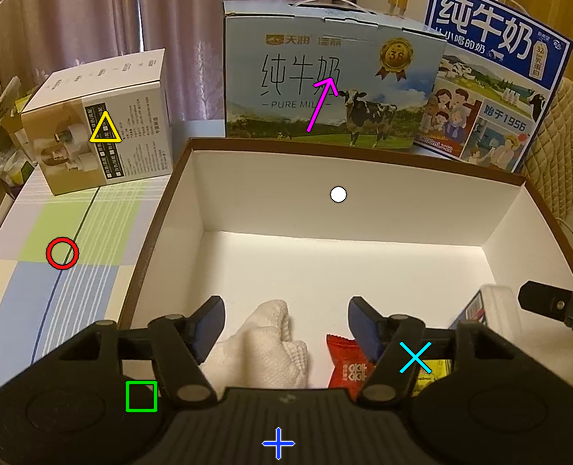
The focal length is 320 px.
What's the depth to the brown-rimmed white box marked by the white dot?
29.2 centimeters
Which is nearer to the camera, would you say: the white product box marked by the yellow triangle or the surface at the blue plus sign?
The surface at the blue plus sign
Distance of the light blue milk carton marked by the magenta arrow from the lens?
33.9 centimeters
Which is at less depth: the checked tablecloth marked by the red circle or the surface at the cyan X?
The surface at the cyan X
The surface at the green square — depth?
5.5 centimeters
